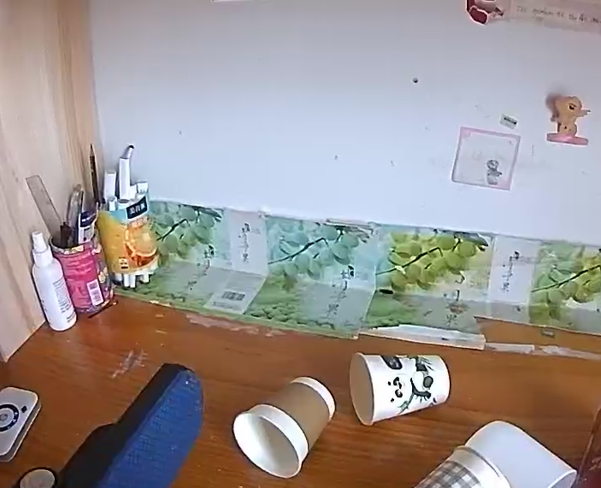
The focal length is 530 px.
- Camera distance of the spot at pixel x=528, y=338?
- 0.599 m
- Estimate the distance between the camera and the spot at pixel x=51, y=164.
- 0.653 m
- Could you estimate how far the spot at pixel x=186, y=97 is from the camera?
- 0.670 m
